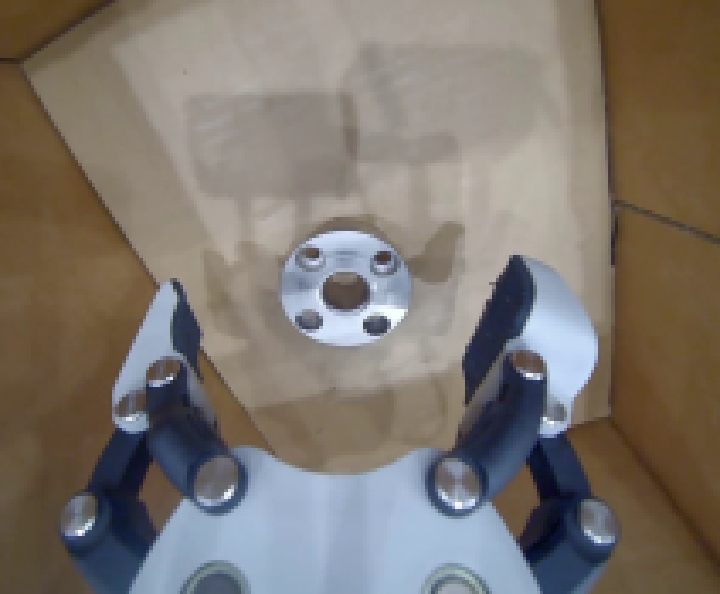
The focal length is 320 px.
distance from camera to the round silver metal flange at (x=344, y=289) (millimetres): 143
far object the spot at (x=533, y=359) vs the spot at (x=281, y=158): spot at (x=281, y=158)
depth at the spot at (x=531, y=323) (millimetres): 88
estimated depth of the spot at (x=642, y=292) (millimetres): 136
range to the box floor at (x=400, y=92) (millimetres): 111
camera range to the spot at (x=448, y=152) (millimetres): 122
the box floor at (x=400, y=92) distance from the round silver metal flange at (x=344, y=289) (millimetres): 83
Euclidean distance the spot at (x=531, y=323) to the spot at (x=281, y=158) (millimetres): 108
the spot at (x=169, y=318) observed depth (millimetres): 95
